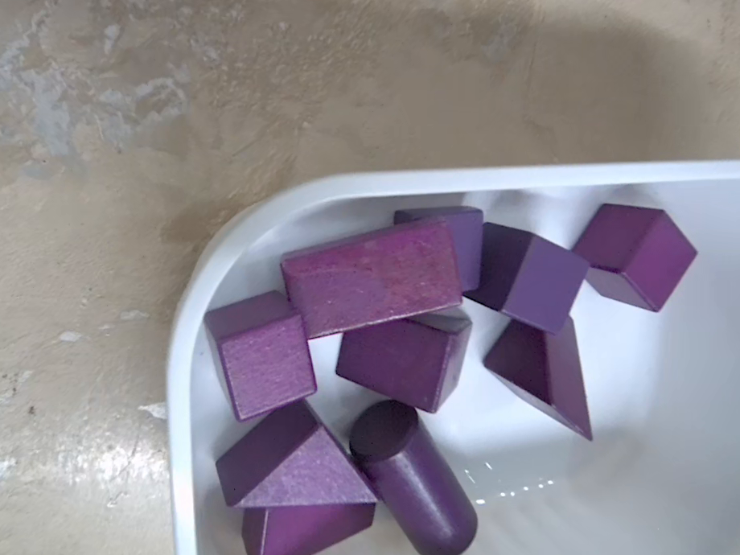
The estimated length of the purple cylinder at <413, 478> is 6.6 centimeters.
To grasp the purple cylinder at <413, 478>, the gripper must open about 2.8 centimeters.
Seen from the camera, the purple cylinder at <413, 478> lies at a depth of 20.1 centimeters.
